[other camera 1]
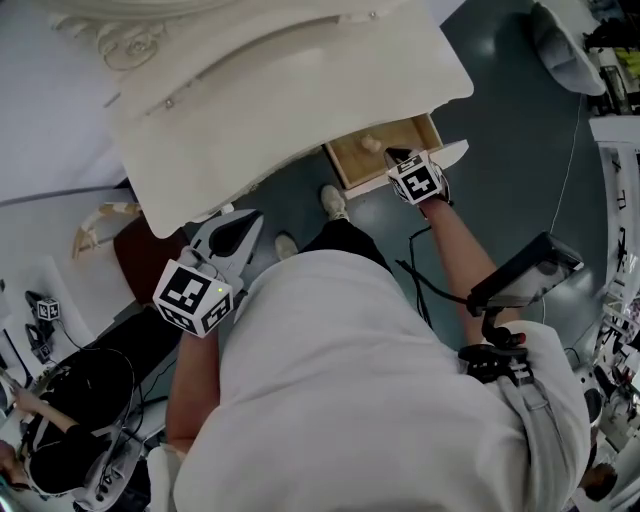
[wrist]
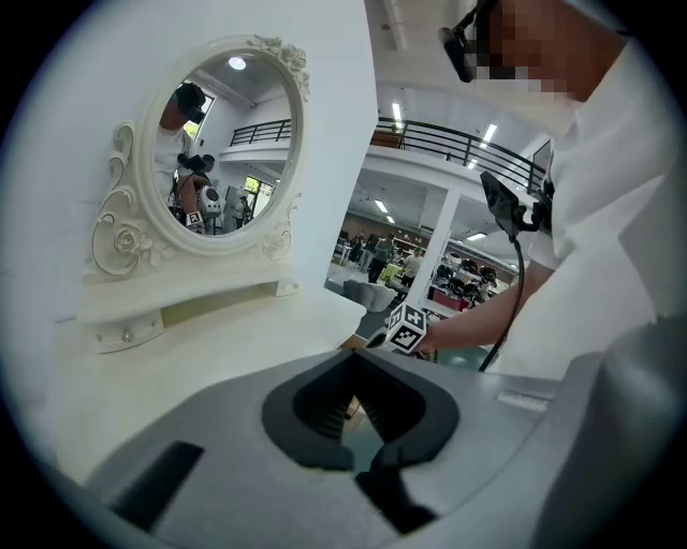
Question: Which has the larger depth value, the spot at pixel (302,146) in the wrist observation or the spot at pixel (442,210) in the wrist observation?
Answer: spot at pixel (442,210) in the wrist observation

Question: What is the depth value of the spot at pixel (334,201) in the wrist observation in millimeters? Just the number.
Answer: 988

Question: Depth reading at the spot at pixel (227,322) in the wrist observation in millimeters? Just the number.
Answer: 380

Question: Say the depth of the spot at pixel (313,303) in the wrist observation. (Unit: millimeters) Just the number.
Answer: 673

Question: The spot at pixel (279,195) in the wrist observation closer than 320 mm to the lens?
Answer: No

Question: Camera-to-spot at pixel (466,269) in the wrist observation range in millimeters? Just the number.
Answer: 2605

